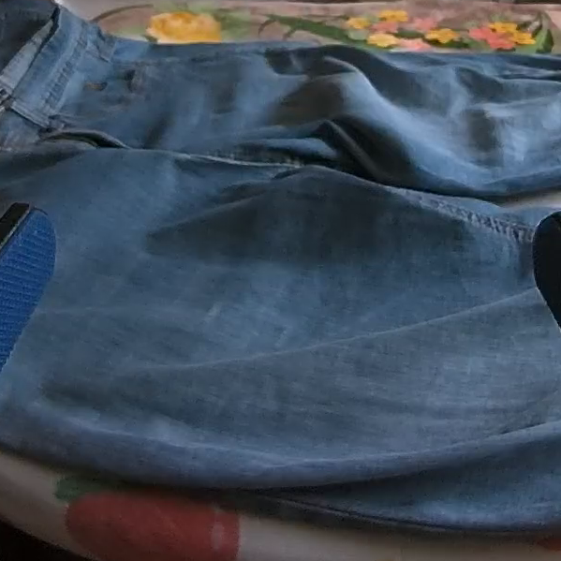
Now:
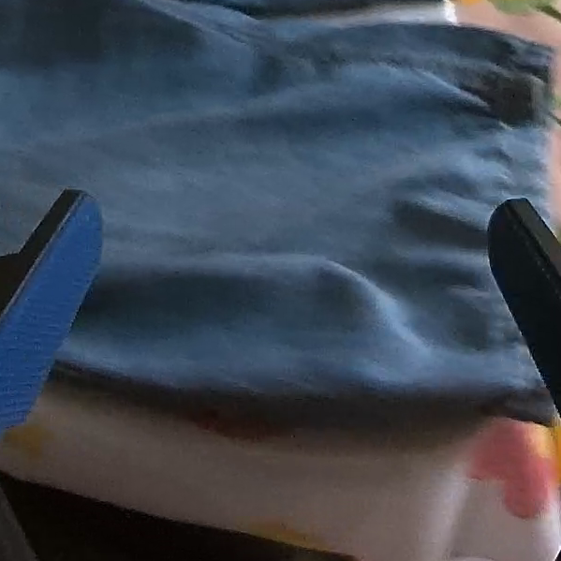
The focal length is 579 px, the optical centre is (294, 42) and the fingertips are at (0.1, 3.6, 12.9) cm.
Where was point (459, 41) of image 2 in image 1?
out of view
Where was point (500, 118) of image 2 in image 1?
out of view
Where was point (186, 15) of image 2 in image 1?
[449, 209]
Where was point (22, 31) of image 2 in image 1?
[293, 227]
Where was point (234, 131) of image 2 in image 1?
[525, 316]
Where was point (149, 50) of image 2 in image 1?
[425, 245]
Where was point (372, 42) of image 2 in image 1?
out of view
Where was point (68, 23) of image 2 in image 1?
[346, 222]
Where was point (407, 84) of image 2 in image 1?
out of view
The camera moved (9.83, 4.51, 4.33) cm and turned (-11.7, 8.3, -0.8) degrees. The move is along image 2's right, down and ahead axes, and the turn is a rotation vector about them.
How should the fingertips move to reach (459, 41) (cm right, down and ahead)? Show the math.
Match in image 1: out of view, so can't triangulate
Depth ≈ 29.4 cm
Right of the camera ≈ 8.6 cm
Down from the camera ≈ 0.0 cm
Offset = (right, down, depth) − fingertips = (8.6, 0.0, 29.4) − (0.1, 3.6, 12.9) = (8.5, -3.6, 16.5) cm
Between the fingers? no
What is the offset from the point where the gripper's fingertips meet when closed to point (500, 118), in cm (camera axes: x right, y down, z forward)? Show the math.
Match in image 1: out of view, so can't triangulate
Depth ≈ 26.3 cm
Right of the camera ≈ 9.9 cm
Down from the camera ≈ 3.6 cm
Offset = (right, down, depth) − fingertips = (9.9, 3.6, 26.3) − (0.1, 3.6, 12.9) = (9.8, 0.0, 13.4) cm
Between the fingers? no
